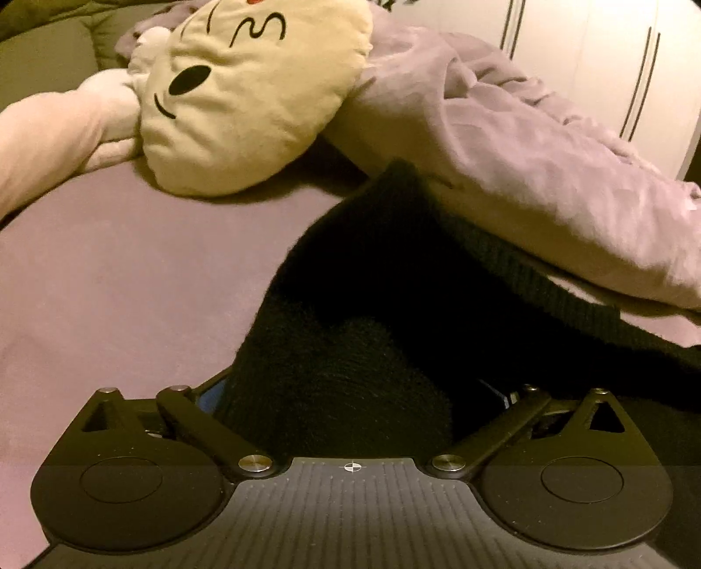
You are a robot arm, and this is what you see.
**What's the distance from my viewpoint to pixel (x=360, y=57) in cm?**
22.8 centimeters

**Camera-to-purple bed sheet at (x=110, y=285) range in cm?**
17.5 centimeters

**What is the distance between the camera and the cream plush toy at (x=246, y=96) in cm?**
22.1 centimeters

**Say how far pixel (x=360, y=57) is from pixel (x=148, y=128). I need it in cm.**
22.2 centimeters

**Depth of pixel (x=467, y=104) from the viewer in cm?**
24.3 centimeters

